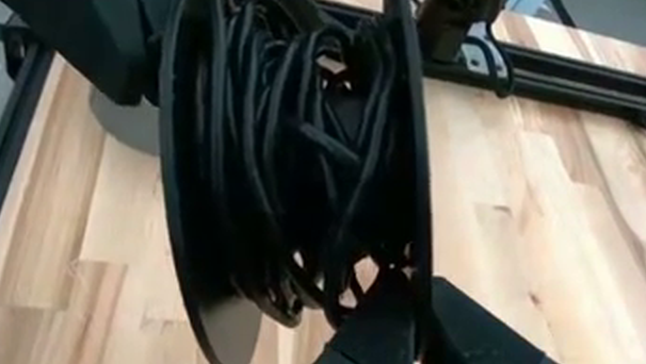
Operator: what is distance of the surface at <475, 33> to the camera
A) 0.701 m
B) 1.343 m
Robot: A)
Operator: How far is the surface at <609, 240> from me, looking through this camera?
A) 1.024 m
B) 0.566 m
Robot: B)
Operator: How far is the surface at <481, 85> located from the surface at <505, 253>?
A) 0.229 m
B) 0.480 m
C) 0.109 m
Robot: A)
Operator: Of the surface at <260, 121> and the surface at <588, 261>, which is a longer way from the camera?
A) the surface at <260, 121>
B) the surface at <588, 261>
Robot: B)
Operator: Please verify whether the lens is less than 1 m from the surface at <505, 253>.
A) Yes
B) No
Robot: A)
